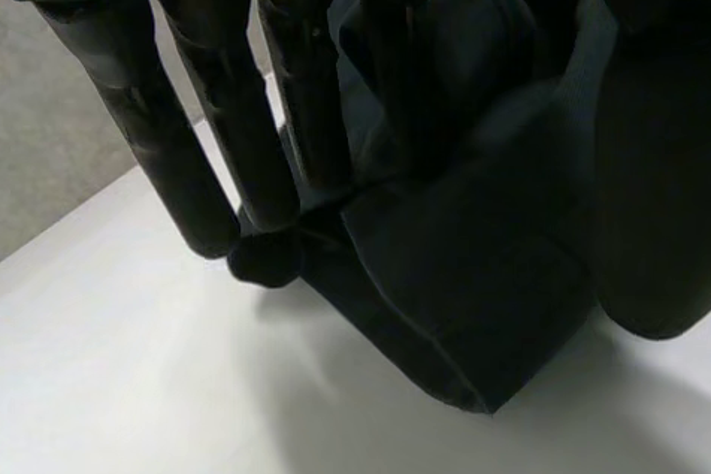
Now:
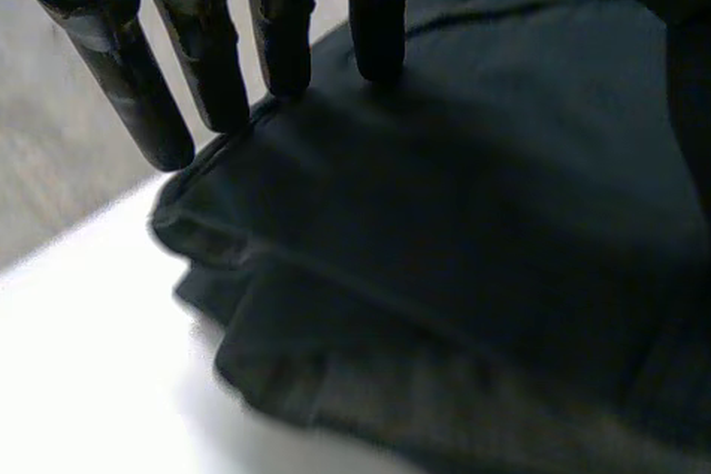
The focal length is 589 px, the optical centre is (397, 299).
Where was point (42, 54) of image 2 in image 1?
out of view
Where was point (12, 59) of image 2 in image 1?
out of view
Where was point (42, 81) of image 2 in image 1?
out of view
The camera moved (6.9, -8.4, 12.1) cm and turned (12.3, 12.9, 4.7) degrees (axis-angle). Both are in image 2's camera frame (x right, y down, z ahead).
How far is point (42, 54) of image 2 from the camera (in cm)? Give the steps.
Same point in image 1: out of view, so can't triangulate
Depth by eye: about 52.8 cm
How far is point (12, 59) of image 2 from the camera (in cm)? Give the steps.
Same point in image 1: out of view, so can't triangulate
Depth by eye: about 51.5 cm
